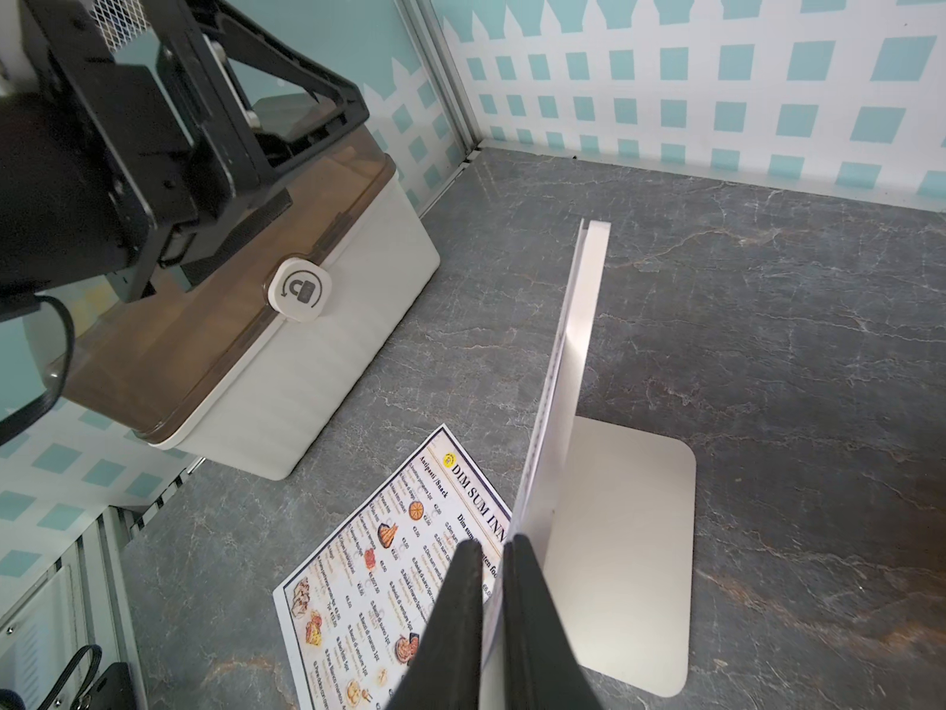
What's the approach distance from the fingertips to the paper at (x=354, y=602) (centimeters)? Round it.
14 cm

In the tool frame, what's the up/down move from the current aim to the paper (centimeters)? Round it.
24 cm down

My fingers vs the paper: how far apart, left to right (centimeters)? Round it.
12 cm to the left

